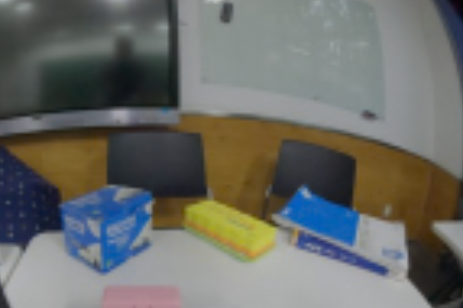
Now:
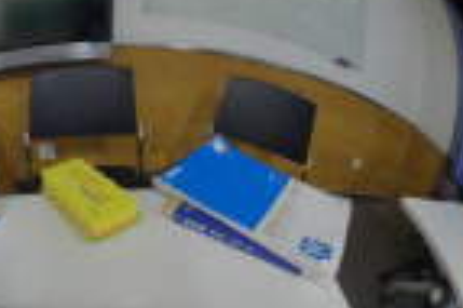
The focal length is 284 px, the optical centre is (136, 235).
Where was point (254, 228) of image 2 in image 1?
[353, 245]
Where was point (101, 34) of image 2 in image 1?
[170, 100]
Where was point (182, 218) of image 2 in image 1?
[304, 244]
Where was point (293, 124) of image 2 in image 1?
[337, 179]
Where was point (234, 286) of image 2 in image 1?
[353, 285]
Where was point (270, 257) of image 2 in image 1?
[367, 265]
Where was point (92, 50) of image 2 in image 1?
[161, 116]
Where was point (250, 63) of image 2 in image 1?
[294, 126]
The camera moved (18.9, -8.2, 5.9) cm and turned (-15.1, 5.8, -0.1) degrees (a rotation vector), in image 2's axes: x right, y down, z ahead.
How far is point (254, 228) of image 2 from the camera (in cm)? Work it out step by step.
Match in image 1: (353, 245)
Lens distortion: too large to triangulate
Depth by eye ≈ 37.3 cm
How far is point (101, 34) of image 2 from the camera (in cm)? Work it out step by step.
Match in image 1: (170, 100)
Lens distortion: too large to triangulate
Depth by eye ≈ 96.9 cm
